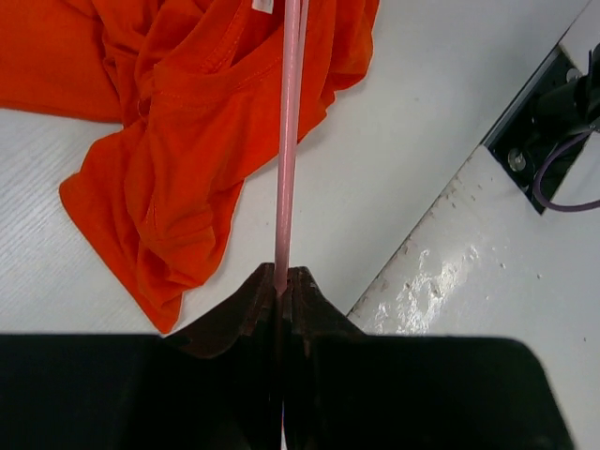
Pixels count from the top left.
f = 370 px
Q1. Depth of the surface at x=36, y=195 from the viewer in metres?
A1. I'd estimate 0.291 m.

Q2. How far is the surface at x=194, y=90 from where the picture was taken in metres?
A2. 0.273 m.

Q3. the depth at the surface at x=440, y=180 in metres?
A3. The camera is 0.417 m from the surface at x=440, y=180.

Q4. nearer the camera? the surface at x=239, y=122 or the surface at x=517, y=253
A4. It's the surface at x=239, y=122.

